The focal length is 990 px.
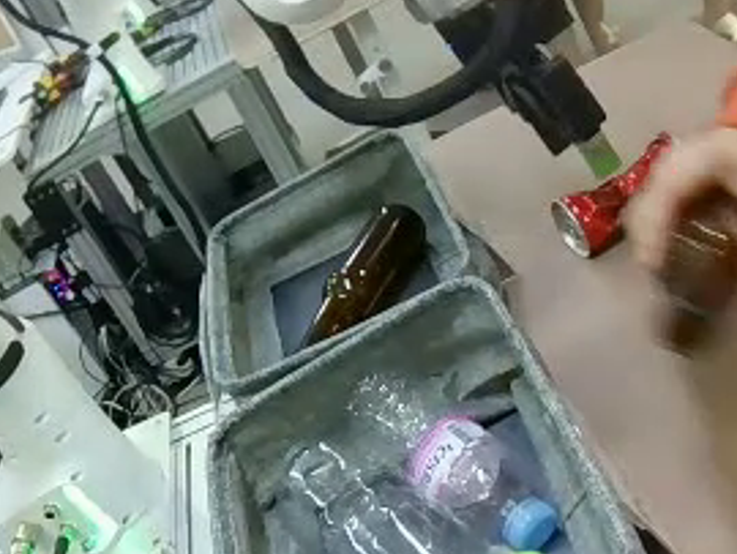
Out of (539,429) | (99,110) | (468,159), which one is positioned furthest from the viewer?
(99,110)

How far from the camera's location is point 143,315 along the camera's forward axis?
2.458 m

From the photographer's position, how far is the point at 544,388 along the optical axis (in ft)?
1.763

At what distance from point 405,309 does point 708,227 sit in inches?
7.96

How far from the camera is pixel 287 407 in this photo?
67.0cm

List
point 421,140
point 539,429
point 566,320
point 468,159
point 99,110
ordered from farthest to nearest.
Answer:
point 99,110
point 468,159
point 421,140
point 566,320
point 539,429

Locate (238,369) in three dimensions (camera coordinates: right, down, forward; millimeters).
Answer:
(-102, 74, 783)

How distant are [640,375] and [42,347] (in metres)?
0.576

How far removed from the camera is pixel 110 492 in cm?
97.2

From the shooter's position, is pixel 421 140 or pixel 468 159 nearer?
pixel 421 140

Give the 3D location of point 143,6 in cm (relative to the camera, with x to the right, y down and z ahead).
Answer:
(-59.7, -74.6, 260.1)

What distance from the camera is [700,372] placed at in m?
0.644

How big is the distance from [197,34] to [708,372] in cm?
197.7

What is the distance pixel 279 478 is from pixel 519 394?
179 mm

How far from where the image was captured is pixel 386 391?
26.84 inches

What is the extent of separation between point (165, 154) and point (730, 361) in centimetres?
198.5

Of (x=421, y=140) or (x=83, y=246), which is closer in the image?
(x=421, y=140)

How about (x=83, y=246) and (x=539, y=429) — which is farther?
(x=83, y=246)

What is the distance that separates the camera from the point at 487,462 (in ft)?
1.960

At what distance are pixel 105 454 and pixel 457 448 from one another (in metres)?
0.502

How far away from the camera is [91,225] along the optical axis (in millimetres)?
2326

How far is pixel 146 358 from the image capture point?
2.441 metres

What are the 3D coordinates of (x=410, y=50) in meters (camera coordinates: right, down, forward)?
(0.115, -0.562, 2.440)
